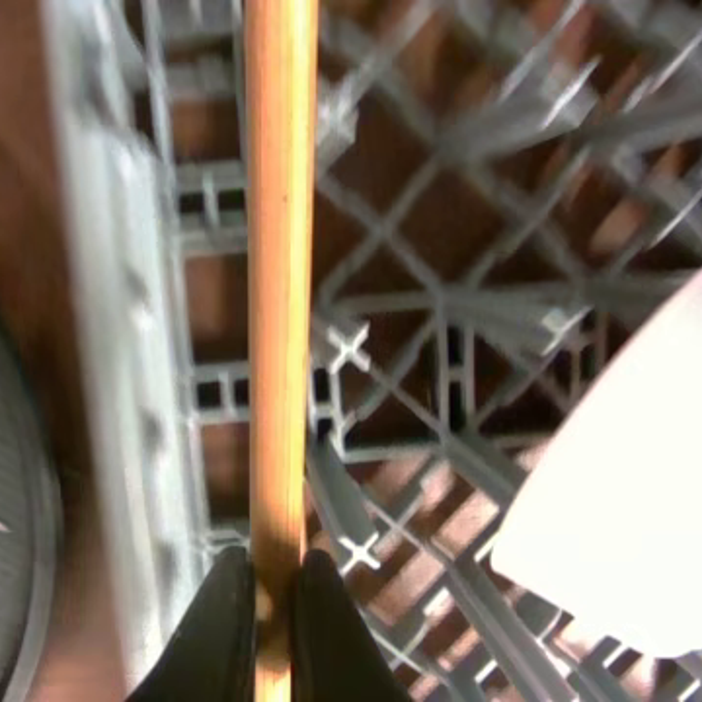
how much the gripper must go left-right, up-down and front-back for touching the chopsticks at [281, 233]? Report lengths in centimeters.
right by 0.3, up by 5.2, forward by 0.5
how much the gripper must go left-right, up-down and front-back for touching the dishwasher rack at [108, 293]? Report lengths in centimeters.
left by 3.5, up by 2.3, forward by 6.3
